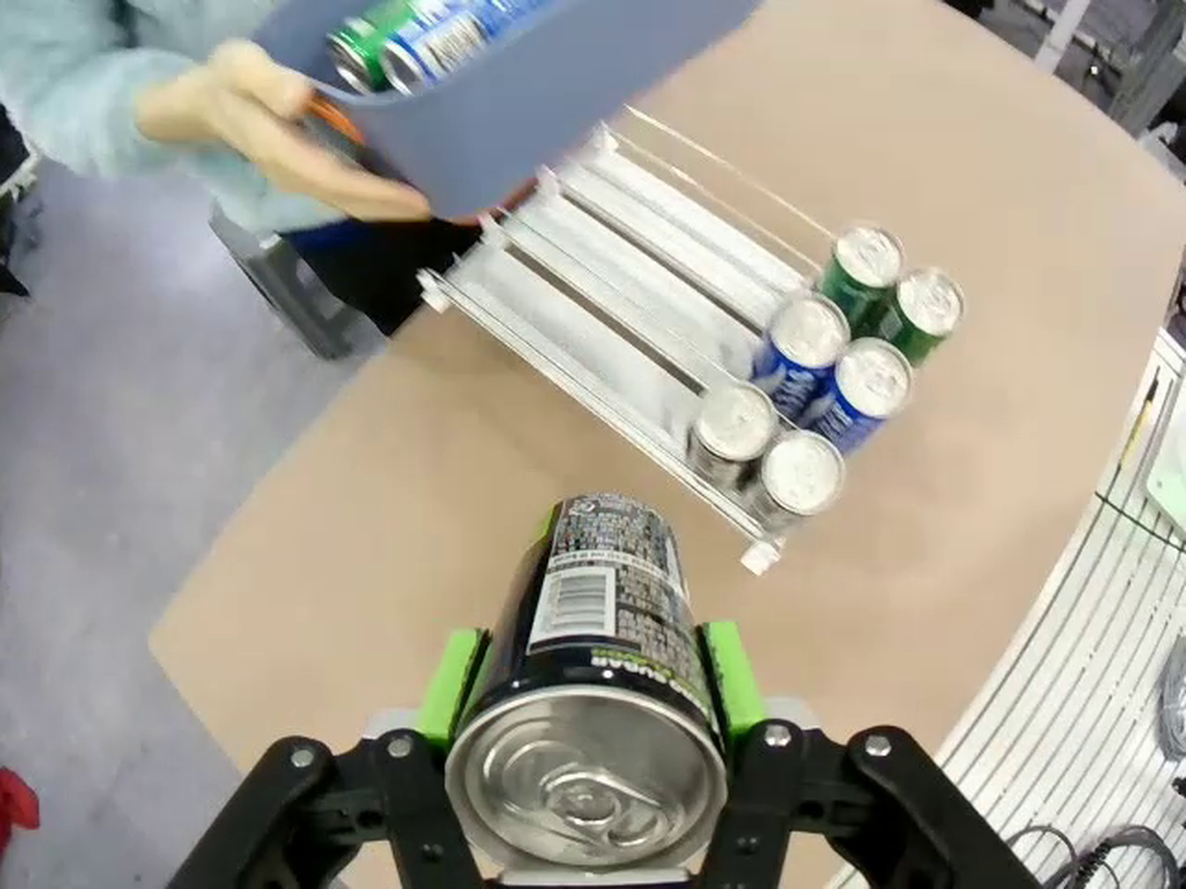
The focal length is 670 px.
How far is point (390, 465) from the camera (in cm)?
55.3
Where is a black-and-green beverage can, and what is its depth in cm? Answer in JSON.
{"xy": [356, 45], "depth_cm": 33.1}
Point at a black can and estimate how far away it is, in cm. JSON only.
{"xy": [586, 760], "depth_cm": 10.2}
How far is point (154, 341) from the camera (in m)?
1.629
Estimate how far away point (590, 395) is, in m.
0.548
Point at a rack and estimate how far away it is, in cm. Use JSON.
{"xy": [636, 287], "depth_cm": 57.2}
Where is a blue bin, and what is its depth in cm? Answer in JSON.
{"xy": [471, 137], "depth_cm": 29.5}
